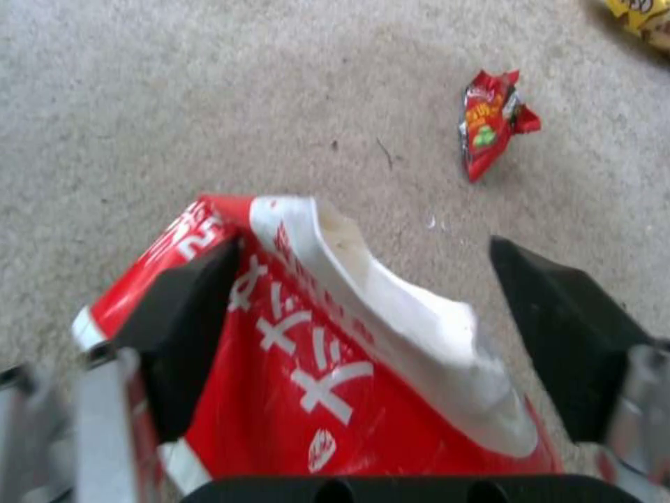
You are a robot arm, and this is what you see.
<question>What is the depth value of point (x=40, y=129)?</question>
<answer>15.1 cm.</answer>
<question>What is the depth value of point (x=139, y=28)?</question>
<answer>18.8 cm.</answer>
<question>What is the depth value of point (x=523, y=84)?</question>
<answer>25.7 cm.</answer>
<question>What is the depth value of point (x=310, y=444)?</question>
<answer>11.3 cm.</answer>
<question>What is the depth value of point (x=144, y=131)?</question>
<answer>16.4 cm.</answer>
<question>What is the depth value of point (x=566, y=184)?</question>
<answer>22.3 cm.</answer>
